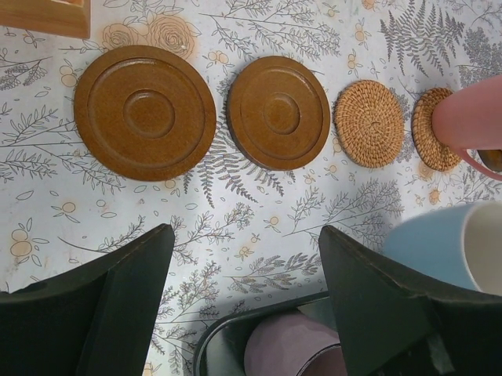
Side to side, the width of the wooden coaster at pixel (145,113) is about 10.7 centimetres.
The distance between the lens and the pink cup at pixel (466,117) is 33.2 centimetres.
